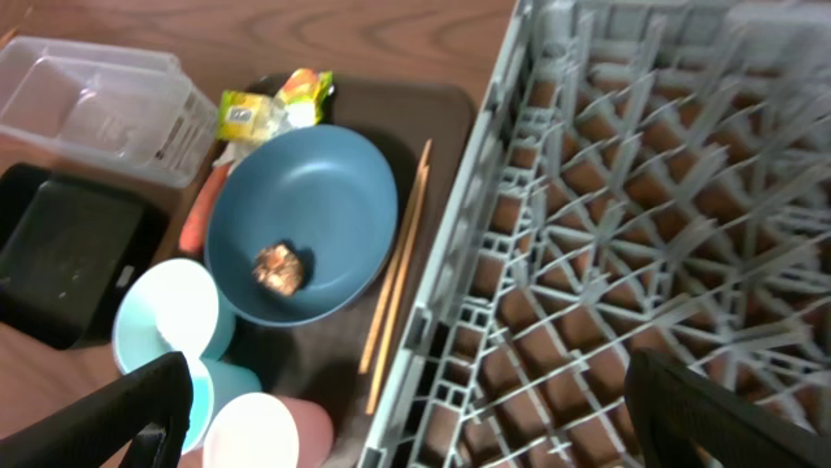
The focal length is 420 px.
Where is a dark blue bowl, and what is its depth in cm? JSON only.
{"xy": [307, 196], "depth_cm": 46.1}
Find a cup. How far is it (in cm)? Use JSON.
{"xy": [269, 430], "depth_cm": 30.6}
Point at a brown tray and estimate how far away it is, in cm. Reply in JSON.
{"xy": [304, 358], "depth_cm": 40.3}
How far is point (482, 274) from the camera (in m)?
0.379
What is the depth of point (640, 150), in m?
0.372
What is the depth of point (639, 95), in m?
0.344
